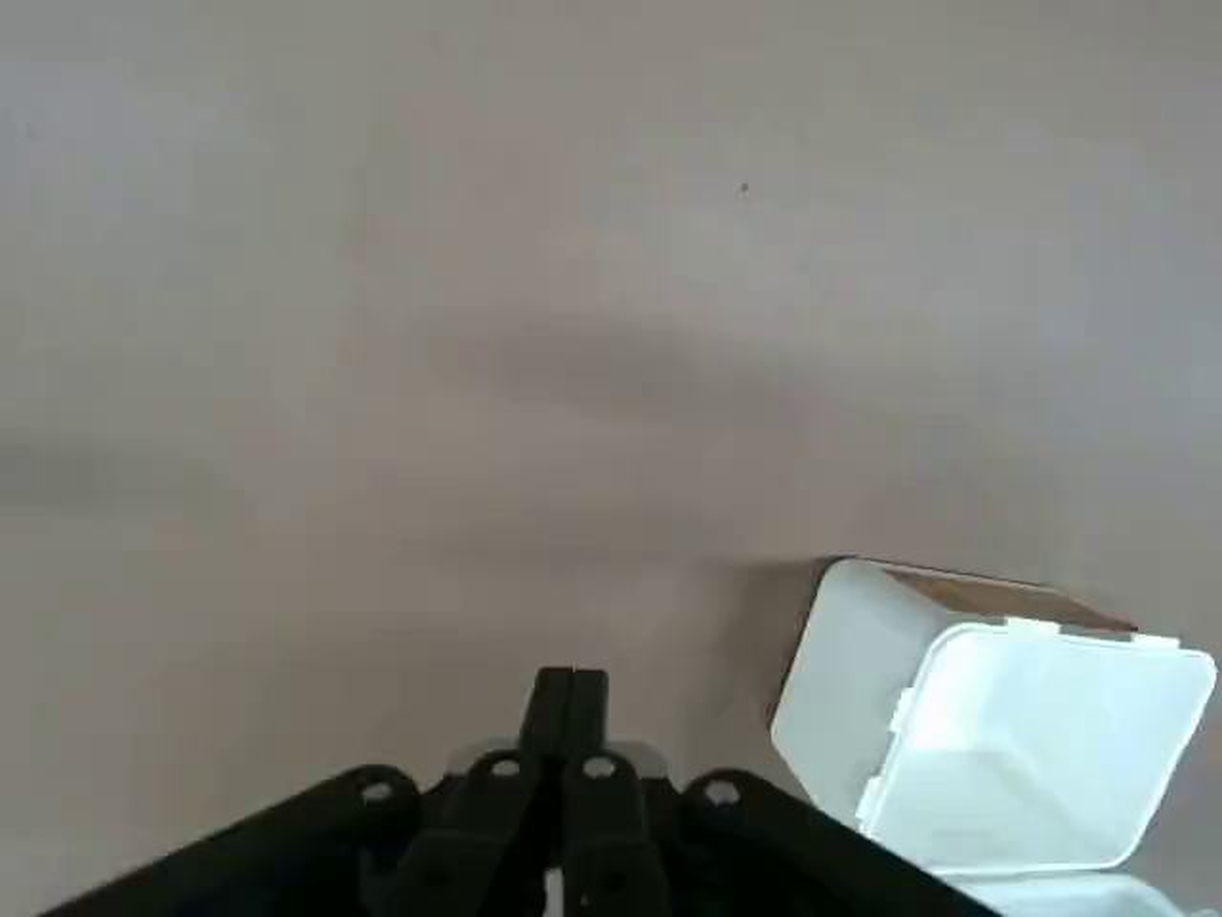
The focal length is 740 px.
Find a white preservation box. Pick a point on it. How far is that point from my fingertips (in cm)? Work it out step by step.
Where the fingertips would meet: pixel (575, 709), depth ≈ 15.6 cm
White preservation box: pixel (990, 746), depth ≈ 52.4 cm
Ahead = object depth - fingertip depth = 52.4 - 15.6 = 36.8 cm
Right of the fingertips ≈ 27.6 cm
Down from the fingertips ≈ 14.7 cm
Total distance = √(ahead² + right² + down²) = √(36.8² + 27.6² + 14.7²) = 48.3 cm
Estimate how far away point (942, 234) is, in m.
0.407
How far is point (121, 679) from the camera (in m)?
0.345
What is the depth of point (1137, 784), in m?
0.463
